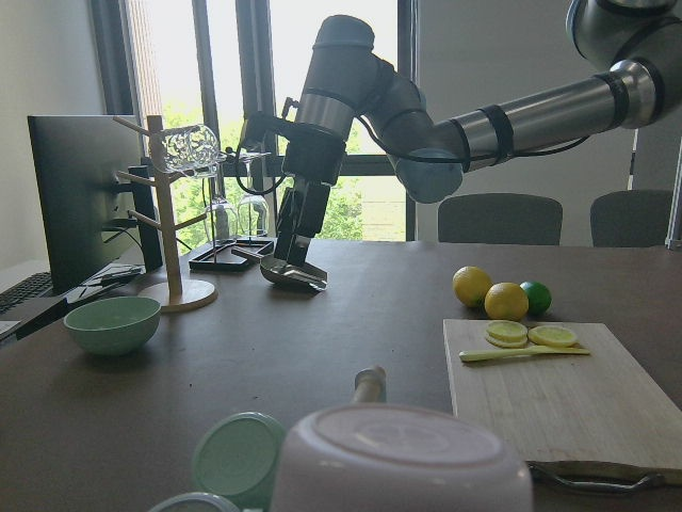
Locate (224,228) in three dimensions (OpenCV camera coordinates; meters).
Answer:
(-0.302, -0.078, 1.280)

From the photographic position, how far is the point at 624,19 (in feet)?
2.06

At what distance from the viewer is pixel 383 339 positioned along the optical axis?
75.8 cm

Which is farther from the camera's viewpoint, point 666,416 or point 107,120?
point 107,120

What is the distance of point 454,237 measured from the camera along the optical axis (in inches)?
74.18

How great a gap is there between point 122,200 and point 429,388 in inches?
34.84

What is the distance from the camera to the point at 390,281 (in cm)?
102.4

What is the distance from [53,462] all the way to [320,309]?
0.47 meters

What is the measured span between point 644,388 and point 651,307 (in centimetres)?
32.5

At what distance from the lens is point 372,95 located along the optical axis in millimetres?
645

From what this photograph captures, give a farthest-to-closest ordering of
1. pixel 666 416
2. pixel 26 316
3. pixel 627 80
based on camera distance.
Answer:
1. pixel 26 316
2. pixel 627 80
3. pixel 666 416

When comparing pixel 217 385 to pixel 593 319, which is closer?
pixel 217 385

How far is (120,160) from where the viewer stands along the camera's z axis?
3.810 ft

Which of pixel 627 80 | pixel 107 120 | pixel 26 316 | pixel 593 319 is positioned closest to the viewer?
pixel 627 80

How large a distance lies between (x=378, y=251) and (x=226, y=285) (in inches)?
16.09

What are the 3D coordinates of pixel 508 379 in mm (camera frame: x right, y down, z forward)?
(207, 149, 614)

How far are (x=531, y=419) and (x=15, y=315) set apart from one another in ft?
3.24

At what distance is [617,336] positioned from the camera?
2.449 feet

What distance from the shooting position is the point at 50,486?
46.9 centimetres

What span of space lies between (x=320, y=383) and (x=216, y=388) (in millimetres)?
132

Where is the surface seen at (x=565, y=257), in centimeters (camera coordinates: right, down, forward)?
(52.1, -0.3, 115.4)

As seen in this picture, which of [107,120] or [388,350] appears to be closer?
[388,350]

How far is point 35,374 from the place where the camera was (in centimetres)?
68.2
